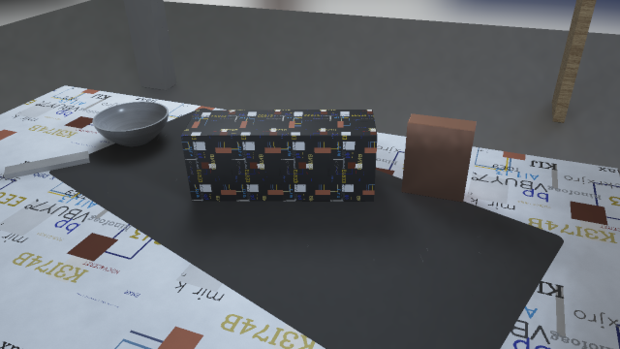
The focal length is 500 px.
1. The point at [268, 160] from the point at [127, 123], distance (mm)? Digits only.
325
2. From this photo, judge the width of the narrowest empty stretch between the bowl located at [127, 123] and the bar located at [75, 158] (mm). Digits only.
30
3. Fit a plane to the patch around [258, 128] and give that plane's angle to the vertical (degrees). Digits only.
90
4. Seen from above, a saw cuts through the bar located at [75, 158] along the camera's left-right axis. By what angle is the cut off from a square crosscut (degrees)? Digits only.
67
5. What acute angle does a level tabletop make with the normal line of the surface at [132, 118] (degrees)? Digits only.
41
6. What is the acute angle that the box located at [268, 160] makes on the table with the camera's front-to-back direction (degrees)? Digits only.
87
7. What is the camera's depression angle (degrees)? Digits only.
31
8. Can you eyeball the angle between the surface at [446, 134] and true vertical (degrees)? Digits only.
0
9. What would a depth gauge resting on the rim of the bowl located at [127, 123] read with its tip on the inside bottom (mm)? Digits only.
35
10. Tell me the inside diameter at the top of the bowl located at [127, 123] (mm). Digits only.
105
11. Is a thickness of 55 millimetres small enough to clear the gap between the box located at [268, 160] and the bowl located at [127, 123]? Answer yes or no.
yes
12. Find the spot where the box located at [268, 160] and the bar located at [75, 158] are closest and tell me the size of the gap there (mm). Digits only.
173
